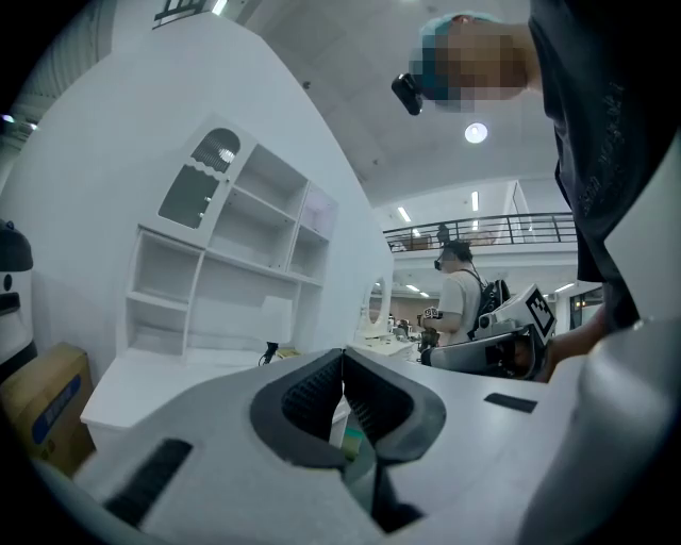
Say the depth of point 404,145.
3.87 m.

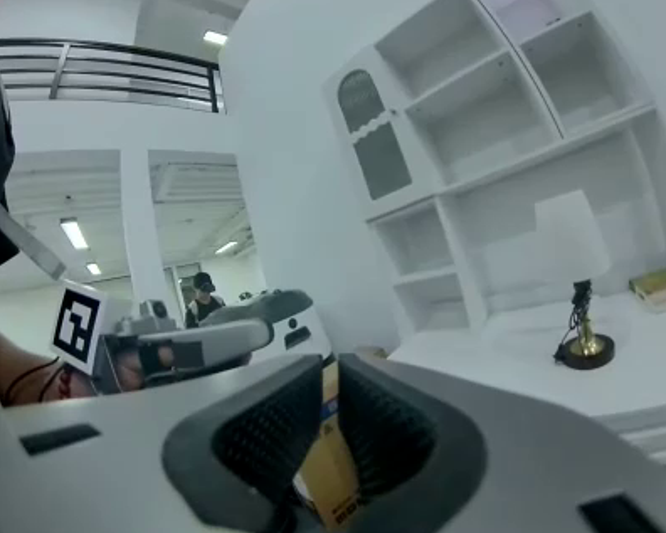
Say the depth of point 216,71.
2.18 m.

